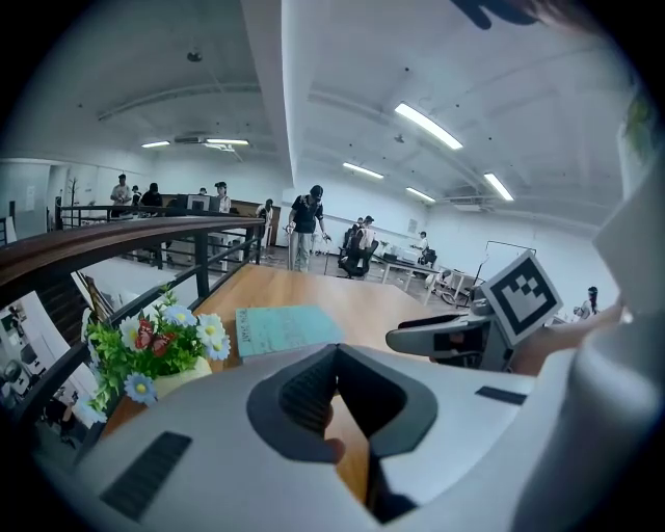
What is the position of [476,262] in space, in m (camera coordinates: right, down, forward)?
(4.233, -0.098, 3.615)

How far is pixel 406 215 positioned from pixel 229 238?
566.9cm

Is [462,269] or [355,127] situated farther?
[462,269]

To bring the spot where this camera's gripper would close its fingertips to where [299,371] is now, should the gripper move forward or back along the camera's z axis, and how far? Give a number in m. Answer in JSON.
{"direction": "back", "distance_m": 0.041}

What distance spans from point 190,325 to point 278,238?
508.9 cm

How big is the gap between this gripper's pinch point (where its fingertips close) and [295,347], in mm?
236

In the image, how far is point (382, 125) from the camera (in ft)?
7.592

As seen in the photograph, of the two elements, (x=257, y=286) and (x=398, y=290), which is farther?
(x=398, y=290)

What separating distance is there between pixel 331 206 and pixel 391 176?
7.113 feet

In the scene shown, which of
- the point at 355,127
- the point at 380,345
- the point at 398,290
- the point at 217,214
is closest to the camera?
the point at 380,345

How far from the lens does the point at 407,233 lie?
5.530 metres

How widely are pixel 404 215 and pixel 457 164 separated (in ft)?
8.863

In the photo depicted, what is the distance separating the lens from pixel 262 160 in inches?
161.77

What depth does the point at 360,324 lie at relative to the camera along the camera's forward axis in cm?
49.8

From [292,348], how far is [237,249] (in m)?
1.056

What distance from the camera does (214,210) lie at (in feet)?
6.526

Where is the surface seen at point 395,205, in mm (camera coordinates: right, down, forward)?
(2300, -2191, 5215)

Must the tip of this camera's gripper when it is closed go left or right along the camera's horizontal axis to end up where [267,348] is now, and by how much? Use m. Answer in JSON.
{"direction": "left", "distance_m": 0.133}

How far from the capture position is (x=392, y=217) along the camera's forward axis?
17.373 feet

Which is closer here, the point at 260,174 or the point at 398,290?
the point at 398,290

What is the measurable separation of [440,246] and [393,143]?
3884mm

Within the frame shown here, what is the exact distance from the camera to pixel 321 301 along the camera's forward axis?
604 mm

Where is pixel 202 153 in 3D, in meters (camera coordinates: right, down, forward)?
(-4.021, -3.500, 3.376)

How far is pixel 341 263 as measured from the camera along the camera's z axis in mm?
2713

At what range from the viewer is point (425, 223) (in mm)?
5619

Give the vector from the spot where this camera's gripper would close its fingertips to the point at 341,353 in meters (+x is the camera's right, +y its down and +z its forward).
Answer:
(-0.002, 0.004, -0.016)

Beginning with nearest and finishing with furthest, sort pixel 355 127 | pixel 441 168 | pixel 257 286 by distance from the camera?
pixel 257 286
pixel 355 127
pixel 441 168
